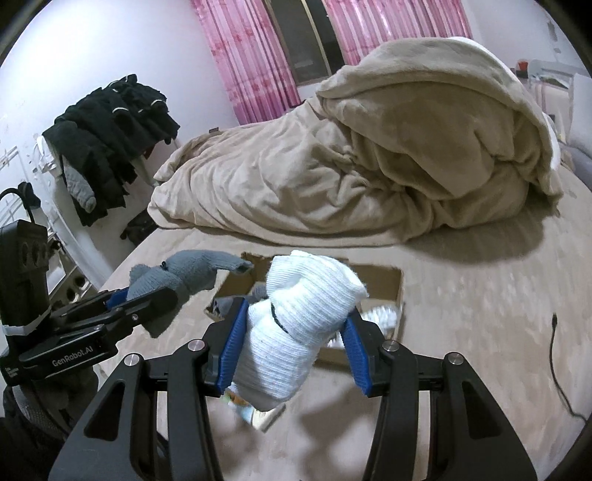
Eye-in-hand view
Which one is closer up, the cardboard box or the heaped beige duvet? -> In this photo, of the cardboard box and the heaped beige duvet, the one closer to the camera is the heaped beige duvet.
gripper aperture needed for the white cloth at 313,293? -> The white cloth at 313,293 is approximately 3.8 centimeters in width.
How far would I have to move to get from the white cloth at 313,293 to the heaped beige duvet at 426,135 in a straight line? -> As the crow flies, the white cloth at 313,293 to the heaped beige duvet at 426,135 is 26.4 centimeters.
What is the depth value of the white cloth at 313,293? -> Seen from the camera, the white cloth at 313,293 lies at a depth of 9.7 centimeters.
